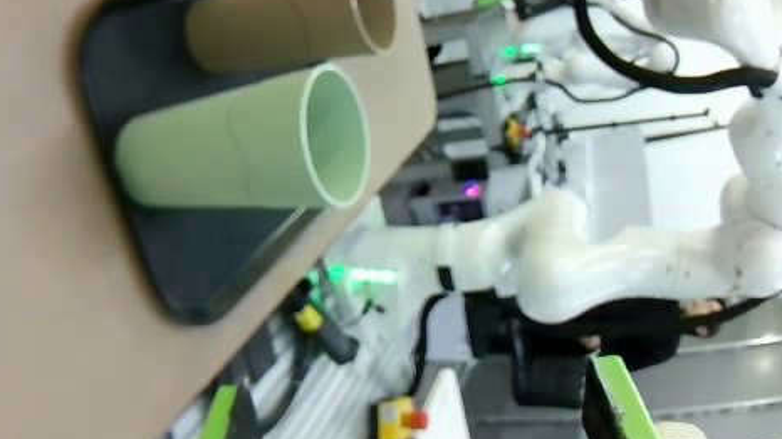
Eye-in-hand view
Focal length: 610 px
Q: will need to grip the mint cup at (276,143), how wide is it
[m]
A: 0.073 metres
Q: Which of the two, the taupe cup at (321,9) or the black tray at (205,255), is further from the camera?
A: the black tray
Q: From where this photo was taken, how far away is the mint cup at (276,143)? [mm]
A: 332 millimetres
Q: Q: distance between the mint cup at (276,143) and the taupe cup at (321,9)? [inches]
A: 5.0 inches
